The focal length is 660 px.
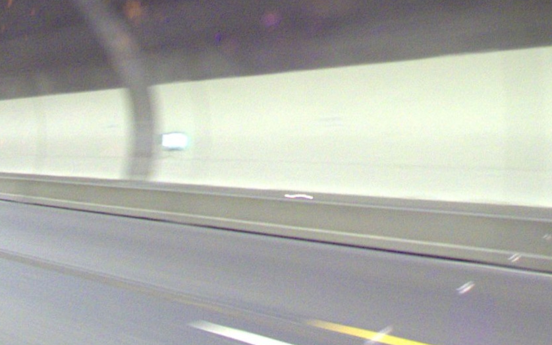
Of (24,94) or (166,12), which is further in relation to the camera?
(24,94)

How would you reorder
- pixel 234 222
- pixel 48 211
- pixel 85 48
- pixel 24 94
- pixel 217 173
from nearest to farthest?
pixel 234 222 → pixel 48 211 → pixel 217 173 → pixel 85 48 → pixel 24 94

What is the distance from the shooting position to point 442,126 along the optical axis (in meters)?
13.8

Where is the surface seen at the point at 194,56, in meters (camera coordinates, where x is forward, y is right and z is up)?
(18.62, -2.28, 3.20)

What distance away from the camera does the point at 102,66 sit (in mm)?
21981

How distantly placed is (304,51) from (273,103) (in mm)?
1913

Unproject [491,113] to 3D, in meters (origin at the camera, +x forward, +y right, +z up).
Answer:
(12.96, 4.36, 1.15)

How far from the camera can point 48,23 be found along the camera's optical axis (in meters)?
22.1

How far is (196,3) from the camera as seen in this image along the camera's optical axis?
56.1ft

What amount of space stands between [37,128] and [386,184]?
55.5 feet

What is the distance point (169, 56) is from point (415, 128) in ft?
27.3

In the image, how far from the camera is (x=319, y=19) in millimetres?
15000

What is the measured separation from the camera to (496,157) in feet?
42.5

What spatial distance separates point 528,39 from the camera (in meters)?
12.0

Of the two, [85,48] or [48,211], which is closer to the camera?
[48,211]

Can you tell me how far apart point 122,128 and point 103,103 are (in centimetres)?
129

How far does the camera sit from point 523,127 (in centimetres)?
1252

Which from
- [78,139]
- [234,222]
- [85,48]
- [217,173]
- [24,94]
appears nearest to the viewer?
[234,222]

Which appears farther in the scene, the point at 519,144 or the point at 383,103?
the point at 383,103

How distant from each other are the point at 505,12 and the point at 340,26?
155 inches

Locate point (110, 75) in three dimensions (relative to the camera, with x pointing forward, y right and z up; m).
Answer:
(21.90, -5.43, 3.13)

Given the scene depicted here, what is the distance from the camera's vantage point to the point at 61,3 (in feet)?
68.1

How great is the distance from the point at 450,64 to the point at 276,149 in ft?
18.2
